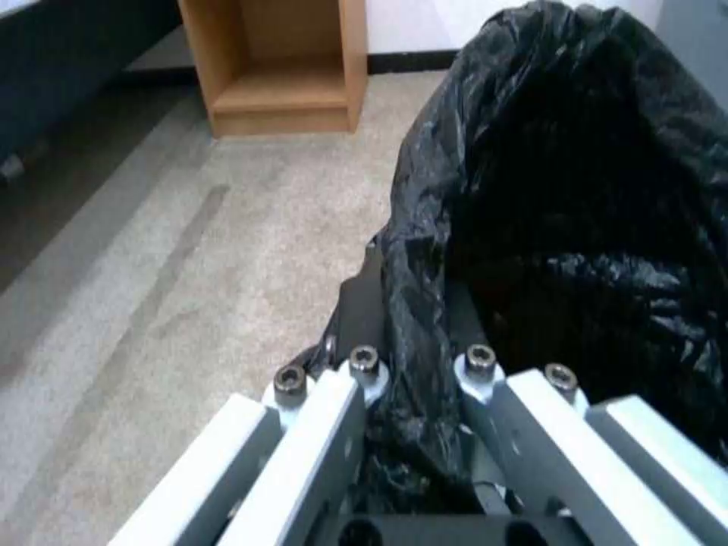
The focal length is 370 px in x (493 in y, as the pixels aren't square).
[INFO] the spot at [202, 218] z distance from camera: 785 mm
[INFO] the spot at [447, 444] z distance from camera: 91 mm
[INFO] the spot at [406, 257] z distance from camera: 109 mm
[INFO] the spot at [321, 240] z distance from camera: 705 mm
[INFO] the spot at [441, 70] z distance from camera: 1154 mm
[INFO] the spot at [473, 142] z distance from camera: 129 mm
